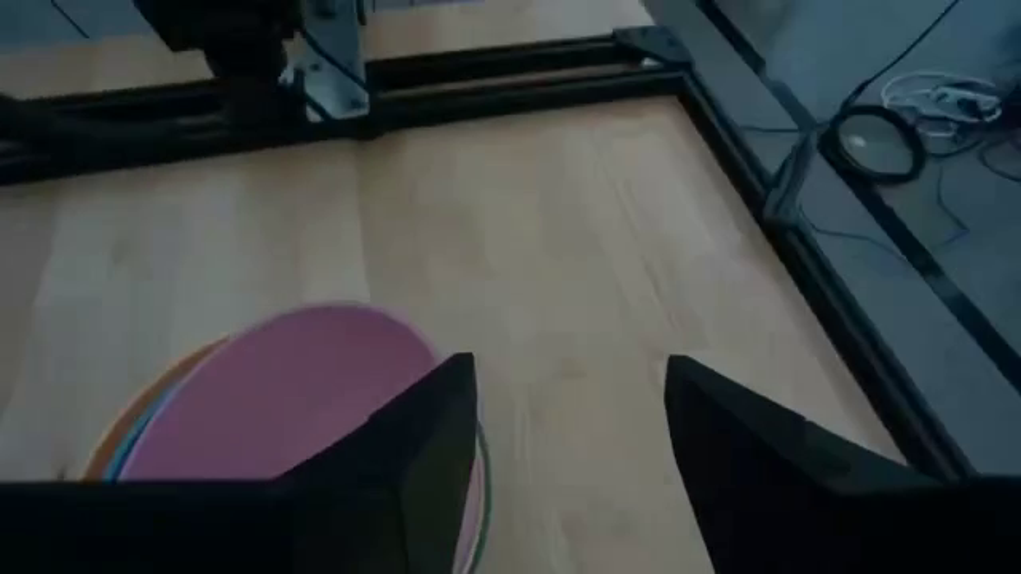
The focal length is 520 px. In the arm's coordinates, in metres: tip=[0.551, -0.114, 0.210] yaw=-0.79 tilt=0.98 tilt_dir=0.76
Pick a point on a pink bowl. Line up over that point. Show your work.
Pink bowl: at (295, 401)
Going straight down, the gripper lands at: (516, 547)
Error right in the picture ≈ -0.114 m
Error up in the picture ≈ 0.057 m
Picture right, in the arm's axes = (cos(yaw), sin(yaw)) = (cos(-0.79), sin(-0.79)) = (0.704, -0.710)
Picture up, in the arm's axes = (-sin(yaw), cos(yaw)) = (0.710, 0.704)
Move = error right · picture right + error up · picture up = -0.114 · (0.704, -0.710) + 0.057 · (0.710, 0.704) = (-0.040, 0.121) m
New position = tip + move = (0.551, -0.114) + (-0.040, 0.121) = (0.511, 0.007) m
Length of the move = √((-0.040)² + 0.121²) = 0.127 m
Lined up before moving (within 0.02 m)? 0.127 ≥ 0.02, so no
